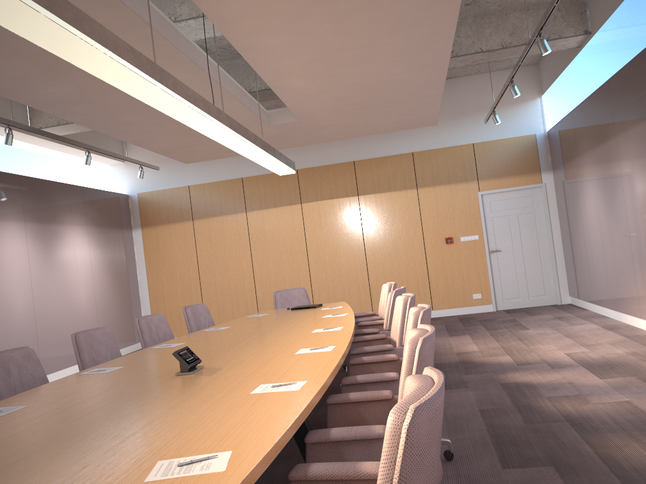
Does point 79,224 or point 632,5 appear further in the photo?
point 79,224

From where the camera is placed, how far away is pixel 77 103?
540 centimetres

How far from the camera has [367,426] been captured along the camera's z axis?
225 centimetres

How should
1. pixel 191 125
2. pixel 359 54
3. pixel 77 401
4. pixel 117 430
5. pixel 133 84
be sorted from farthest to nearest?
pixel 359 54 → pixel 191 125 → pixel 133 84 → pixel 77 401 → pixel 117 430

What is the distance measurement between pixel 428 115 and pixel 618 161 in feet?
8.03

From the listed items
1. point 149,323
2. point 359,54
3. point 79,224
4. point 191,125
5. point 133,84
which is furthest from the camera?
point 79,224

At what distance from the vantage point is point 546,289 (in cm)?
990

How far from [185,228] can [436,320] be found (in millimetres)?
5072

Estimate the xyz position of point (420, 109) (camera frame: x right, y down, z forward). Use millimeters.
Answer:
(1274, -1736, 7315)

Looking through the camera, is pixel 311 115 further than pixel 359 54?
Yes

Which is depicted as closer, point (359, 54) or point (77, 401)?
point (77, 401)

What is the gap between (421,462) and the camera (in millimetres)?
1332

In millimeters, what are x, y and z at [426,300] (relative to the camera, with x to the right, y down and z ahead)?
(1886, 1072, 10169)

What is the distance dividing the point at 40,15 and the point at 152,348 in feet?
9.85

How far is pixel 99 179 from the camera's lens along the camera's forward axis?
1077cm

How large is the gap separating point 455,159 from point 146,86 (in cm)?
778

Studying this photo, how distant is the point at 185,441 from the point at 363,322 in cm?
382

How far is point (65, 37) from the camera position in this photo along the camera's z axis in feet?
7.90

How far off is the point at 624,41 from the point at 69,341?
855 centimetres

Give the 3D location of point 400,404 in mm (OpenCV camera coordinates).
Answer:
(192, 402, 1381)

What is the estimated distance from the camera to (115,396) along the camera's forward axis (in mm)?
2836

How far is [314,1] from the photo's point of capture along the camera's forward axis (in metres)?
3.88

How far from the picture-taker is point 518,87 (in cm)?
995
